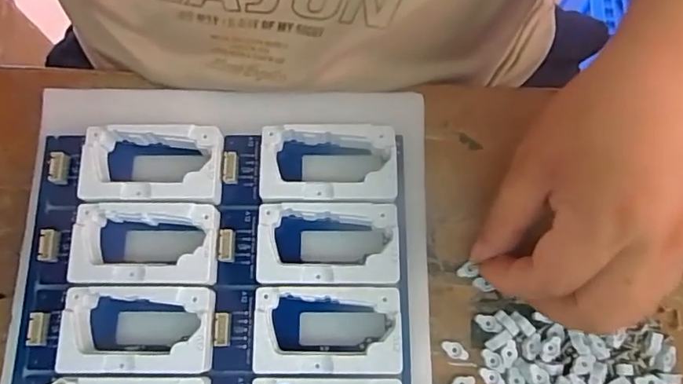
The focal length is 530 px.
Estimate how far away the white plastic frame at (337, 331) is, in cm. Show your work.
Opposite edges: (253, 331), (402, 331)
Physical size ≈ 7.1 cm
Apparent size = 402 - 253 = 149 px
Depth = focal length * physical size / apparent size = 530 * 7.1 / 149 = 25.3 cm
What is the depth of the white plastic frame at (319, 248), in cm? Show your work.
Opposite edges: (257, 243), (399, 243)
Physical size ≈ 7.0 cm
Apparent size = 399 - 257 = 142 px
Depth = focal length * physical size / apparent size = 530 * 7.0 / 142 = 26.1 cm
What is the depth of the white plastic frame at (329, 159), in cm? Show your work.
Opposite edges: (260, 164), (397, 163)
Physical size ≈ 7.1 cm
Apparent size = sqrt((397 - 260)^2 + (164 - 163)^2) = 137 px
Depth = focal length * physical size / apparent size = 530 * 7.1 / 137 = 27.5 cm
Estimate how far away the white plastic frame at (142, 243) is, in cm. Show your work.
Opposite edges: (71, 242), (217, 244)
Physical size ≈ 7.2 cm
Apparent size = sqrt((217 - 71)^2 + (244 - 242)^2) = 146 px
Depth = focal length * physical size / apparent size = 530 * 7.2 / 146 = 26.1 cm
